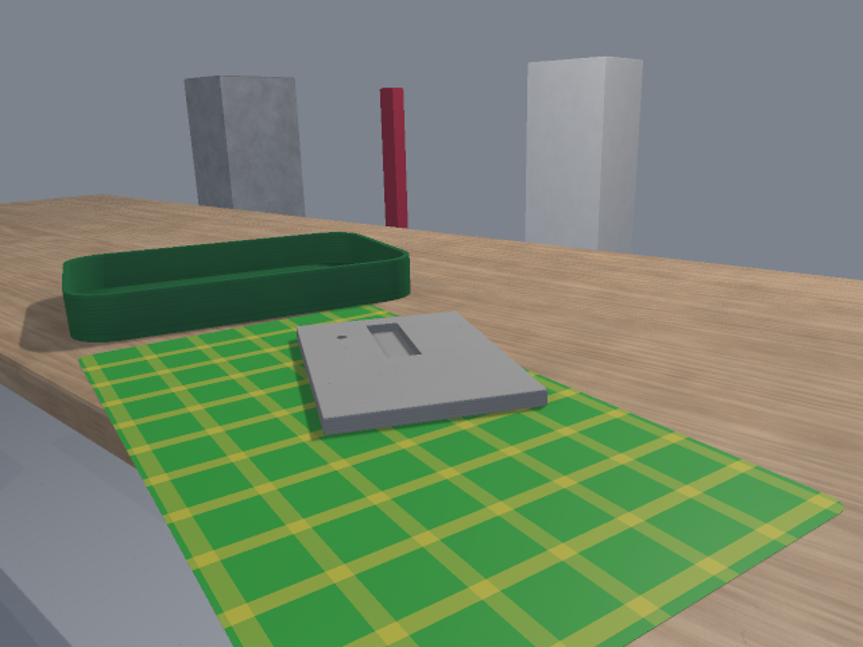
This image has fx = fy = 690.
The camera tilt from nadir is 73°.
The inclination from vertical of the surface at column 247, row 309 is 0°.
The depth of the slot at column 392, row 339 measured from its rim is 0.7 cm.
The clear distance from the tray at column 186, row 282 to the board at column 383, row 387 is 7.3 cm.
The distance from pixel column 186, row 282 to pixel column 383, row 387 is 42.3 cm.
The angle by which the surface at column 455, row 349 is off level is 0°.
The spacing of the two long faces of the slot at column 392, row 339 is 2.6 cm.
